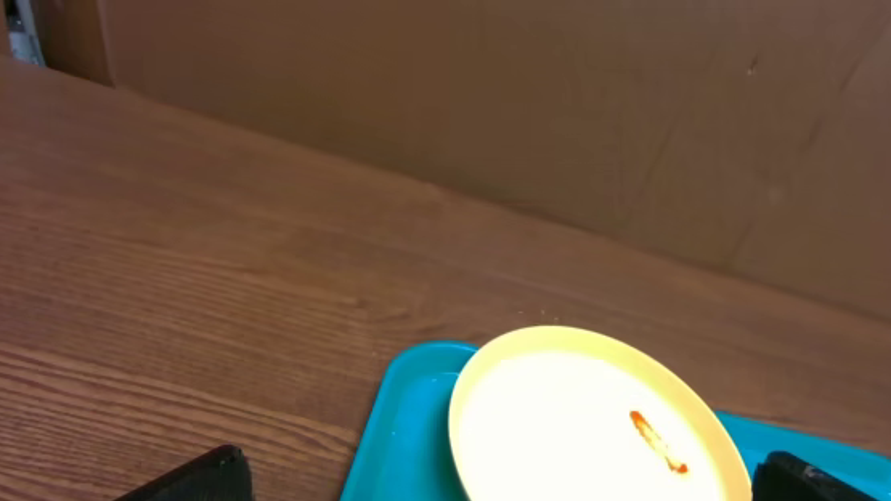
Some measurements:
Straight-line range from the fingertips to the yellow-green plate at [598, 468]: 23 cm.
